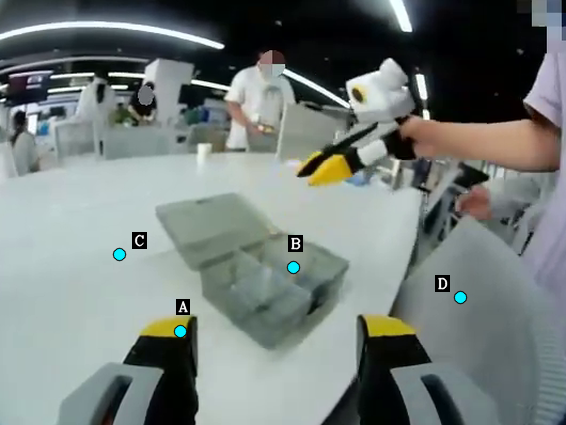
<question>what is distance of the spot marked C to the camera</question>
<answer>0.282 m.</answer>
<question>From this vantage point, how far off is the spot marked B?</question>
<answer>0.283 m.</answer>
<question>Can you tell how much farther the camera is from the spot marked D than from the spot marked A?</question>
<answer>0.115 m.</answer>
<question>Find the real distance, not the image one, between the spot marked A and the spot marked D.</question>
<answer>0.287 m.</answer>
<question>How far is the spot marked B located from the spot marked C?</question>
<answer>0.267 m.</answer>
